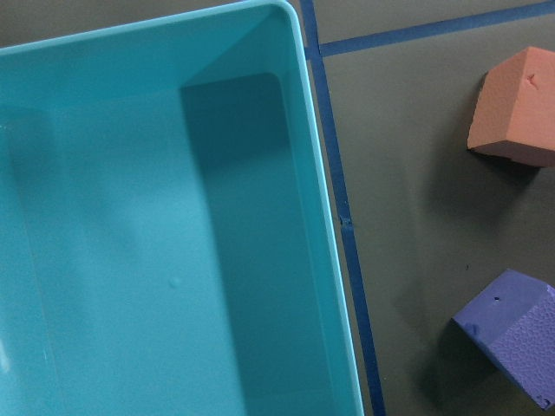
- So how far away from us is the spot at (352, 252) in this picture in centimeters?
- 32.4 cm
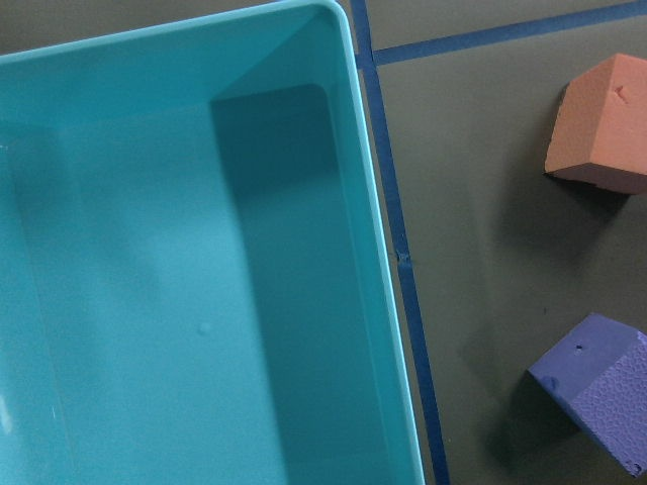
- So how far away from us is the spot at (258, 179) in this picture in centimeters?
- 32.0 cm
